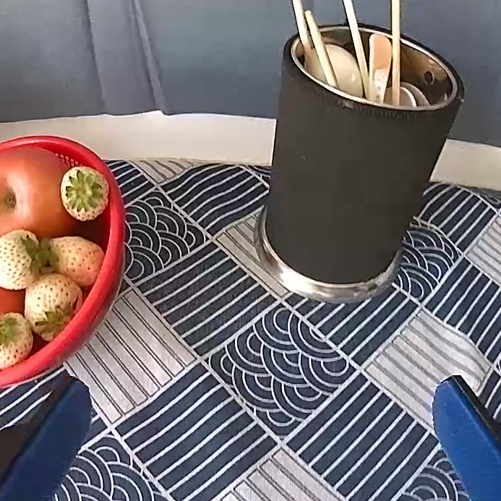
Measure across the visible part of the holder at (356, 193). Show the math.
True size ~ 9.7 cm
Edges: (273, 155), (428, 179)
Apparent size = sqrt((428 - 273)**2 + (179 - 155)**2) = 157 px
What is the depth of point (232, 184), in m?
0.385
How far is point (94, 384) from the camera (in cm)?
27.2
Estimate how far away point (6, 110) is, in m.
0.435
